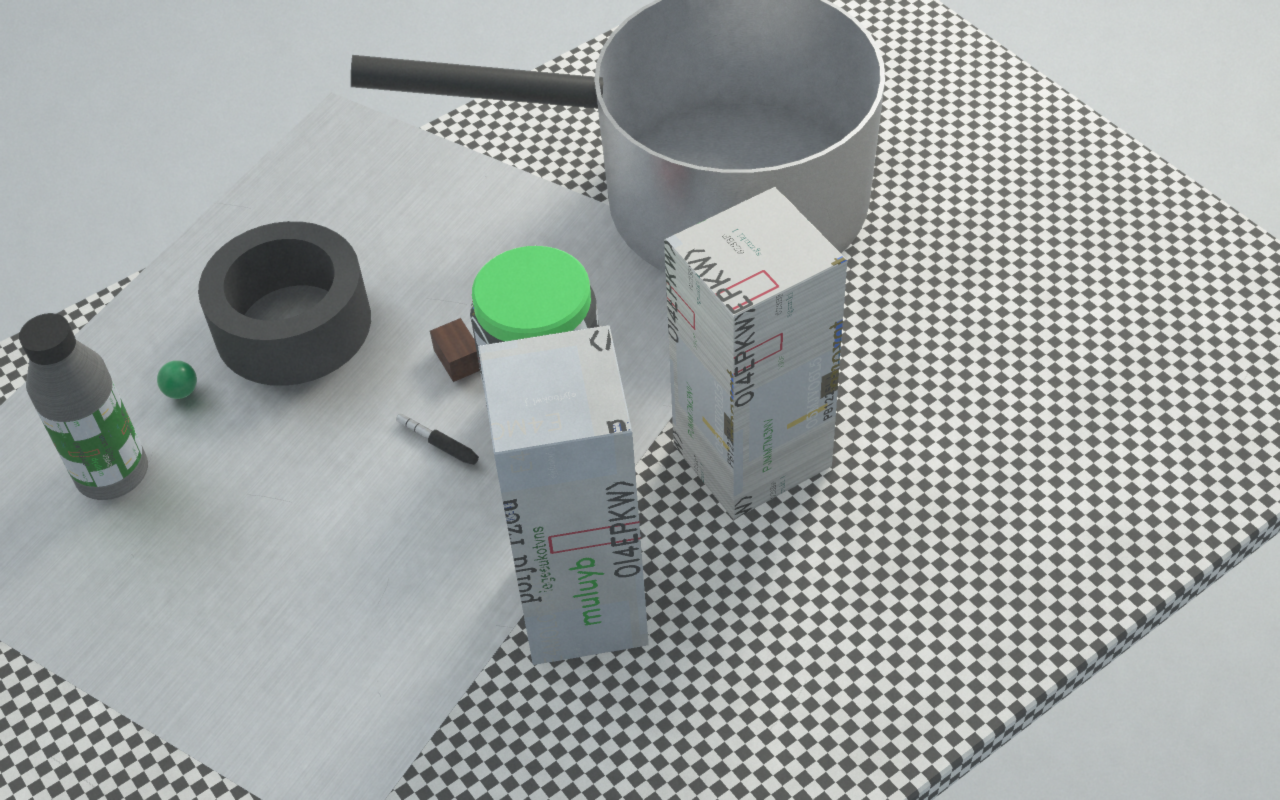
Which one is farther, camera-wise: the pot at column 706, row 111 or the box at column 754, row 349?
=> The pot
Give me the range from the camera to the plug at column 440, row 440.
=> 111.2 centimetres
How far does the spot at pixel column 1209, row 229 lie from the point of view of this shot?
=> 121.4 centimetres
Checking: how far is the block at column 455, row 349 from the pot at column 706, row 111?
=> 30.6 centimetres
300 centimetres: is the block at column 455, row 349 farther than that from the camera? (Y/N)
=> N
